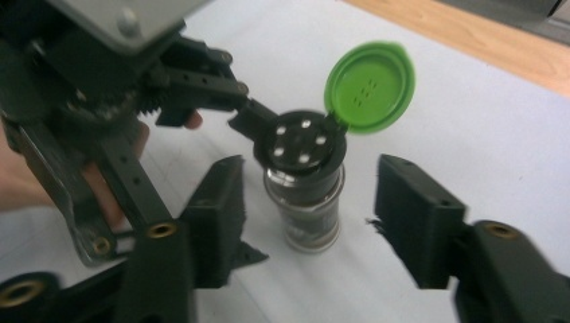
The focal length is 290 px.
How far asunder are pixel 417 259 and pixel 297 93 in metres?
0.232

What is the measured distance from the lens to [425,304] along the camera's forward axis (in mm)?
177

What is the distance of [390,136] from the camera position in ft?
0.807

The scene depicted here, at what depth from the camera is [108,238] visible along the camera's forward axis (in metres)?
0.097

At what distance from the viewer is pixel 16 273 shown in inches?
8.78

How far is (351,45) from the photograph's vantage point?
31.3 centimetres

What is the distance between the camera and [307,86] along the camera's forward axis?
0.290 meters

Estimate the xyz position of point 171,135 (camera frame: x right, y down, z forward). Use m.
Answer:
(-0.108, -0.025, 0.279)

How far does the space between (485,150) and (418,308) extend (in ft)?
0.441

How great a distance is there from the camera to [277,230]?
0.215 m

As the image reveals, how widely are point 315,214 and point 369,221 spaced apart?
0.260 ft

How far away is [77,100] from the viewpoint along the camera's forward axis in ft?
0.356

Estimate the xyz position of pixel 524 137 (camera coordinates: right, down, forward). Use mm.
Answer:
(189, -18, 228)

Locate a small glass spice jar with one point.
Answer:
(305, 195)

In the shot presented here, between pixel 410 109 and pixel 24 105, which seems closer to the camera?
pixel 24 105

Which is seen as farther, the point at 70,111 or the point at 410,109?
the point at 410,109

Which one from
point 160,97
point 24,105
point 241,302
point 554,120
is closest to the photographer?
point 24,105

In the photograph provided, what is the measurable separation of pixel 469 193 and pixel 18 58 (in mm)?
261
